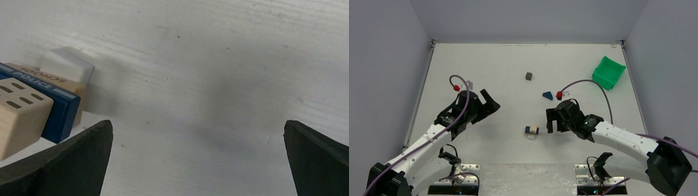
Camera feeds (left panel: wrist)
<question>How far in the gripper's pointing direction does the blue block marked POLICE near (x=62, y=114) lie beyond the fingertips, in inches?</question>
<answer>0.5 inches</answer>
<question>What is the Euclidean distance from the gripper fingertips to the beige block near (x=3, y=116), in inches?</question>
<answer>3.8 inches</answer>
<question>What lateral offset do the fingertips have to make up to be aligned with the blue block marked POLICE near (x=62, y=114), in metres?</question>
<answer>0.081 metres left</answer>
